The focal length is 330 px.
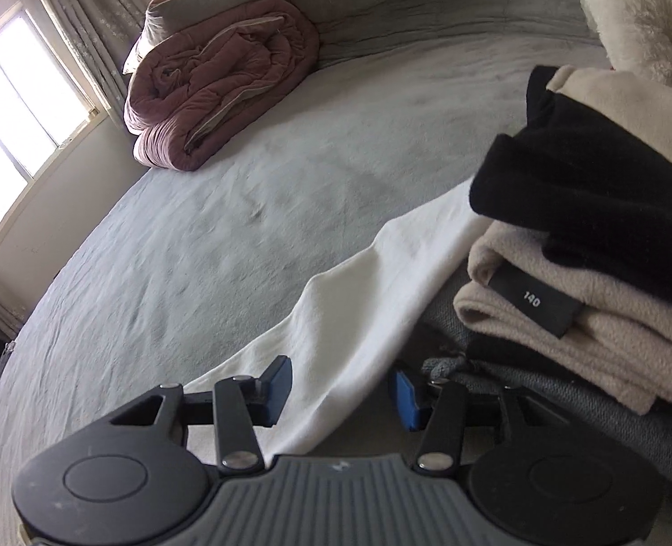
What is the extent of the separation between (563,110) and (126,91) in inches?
91.40

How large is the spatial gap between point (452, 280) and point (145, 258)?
466 millimetres

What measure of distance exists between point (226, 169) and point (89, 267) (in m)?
0.493

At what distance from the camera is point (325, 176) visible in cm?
32.5

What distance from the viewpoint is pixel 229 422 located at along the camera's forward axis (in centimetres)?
6.9

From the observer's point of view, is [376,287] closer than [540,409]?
No

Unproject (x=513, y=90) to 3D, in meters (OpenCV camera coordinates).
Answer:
(0.187, -0.195, 0.278)

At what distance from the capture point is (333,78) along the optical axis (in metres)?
0.607

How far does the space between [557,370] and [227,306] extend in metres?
0.237

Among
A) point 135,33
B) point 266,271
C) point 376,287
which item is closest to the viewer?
point 376,287

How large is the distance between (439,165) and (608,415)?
22.3 centimetres

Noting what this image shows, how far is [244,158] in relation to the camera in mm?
514

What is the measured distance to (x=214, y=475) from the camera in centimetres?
5.2

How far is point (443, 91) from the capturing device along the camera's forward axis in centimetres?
34.1

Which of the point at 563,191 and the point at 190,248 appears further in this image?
the point at 190,248

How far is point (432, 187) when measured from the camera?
23.9 centimetres

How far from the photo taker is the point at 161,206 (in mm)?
600

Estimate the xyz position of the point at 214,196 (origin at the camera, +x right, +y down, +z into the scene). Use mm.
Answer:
(-176, -111, 453)

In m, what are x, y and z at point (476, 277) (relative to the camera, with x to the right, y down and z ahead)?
(0.051, 0.002, 0.115)

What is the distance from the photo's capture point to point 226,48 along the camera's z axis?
62.3 cm

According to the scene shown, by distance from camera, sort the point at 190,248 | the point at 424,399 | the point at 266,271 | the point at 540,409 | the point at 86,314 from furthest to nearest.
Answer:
the point at 86,314 > the point at 190,248 > the point at 266,271 > the point at 424,399 > the point at 540,409

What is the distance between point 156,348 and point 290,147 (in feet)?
1.018

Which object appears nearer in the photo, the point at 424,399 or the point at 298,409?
the point at 424,399
